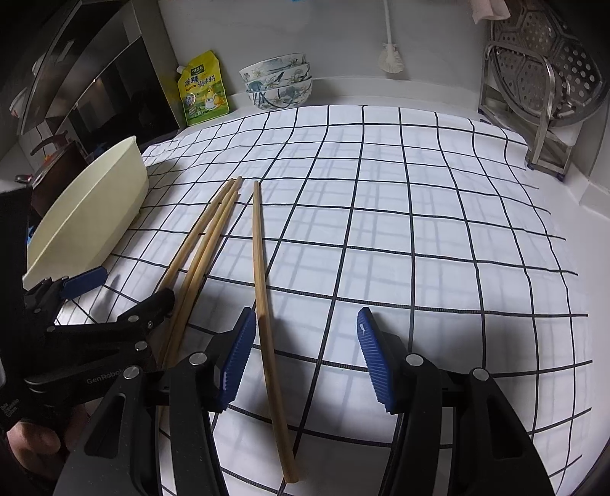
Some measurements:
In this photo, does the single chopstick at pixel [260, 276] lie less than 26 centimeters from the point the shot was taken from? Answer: Yep.
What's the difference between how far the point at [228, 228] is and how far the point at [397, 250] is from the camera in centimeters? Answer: The point at [228, 228] sits 4.2 centimeters further back.
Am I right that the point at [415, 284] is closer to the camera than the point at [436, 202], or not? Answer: Yep.
